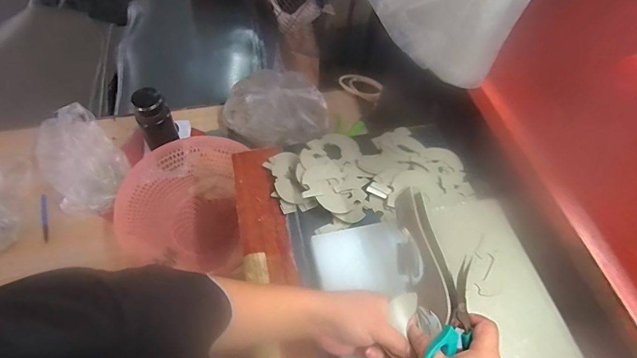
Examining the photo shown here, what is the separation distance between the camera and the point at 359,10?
5.717ft

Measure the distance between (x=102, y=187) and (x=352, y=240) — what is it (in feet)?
2.104

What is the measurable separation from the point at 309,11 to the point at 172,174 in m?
1.161

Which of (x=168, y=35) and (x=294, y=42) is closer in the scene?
(x=168, y=35)

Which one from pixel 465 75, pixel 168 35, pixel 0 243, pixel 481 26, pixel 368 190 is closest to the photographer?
pixel 481 26

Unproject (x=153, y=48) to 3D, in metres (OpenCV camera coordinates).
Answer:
(-0.675, -0.533, 1.458)

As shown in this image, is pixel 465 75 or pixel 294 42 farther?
pixel 294 42

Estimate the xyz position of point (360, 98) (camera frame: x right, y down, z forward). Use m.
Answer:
(0.120, -0.237, 1.104)

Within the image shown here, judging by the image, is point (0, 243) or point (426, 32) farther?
point (0, 243)

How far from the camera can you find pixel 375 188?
60.4 centimetres

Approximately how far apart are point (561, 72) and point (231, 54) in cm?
125.8

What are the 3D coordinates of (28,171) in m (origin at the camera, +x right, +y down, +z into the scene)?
(-0.690, -0.019, 0.834)

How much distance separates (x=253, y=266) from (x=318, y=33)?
1.534 m

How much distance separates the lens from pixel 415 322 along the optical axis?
0.417m

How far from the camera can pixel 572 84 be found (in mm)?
500

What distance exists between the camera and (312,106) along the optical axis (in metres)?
0.939

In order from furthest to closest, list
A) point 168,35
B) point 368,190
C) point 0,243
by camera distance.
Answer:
point 168,35, point 0,243, point 368,190

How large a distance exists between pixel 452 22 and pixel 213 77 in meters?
1.254

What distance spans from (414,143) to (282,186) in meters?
0.255

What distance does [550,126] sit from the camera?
528 mm

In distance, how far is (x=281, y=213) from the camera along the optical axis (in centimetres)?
58.6

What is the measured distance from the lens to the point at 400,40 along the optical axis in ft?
1.483

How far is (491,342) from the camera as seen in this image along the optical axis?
1.234 feet
